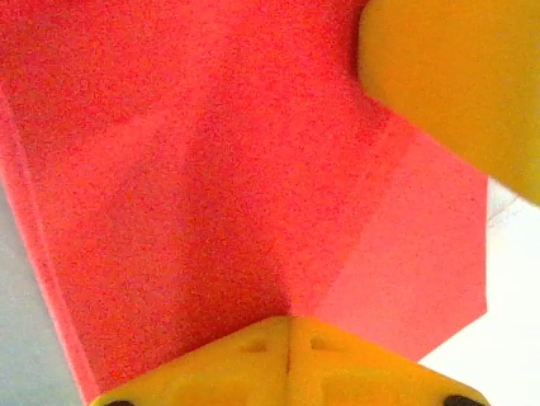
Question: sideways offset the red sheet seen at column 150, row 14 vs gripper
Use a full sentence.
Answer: The lateral move that lines the hand up with the red sheet seen at column 150, row 14 is 1.8 centimeters to the left.

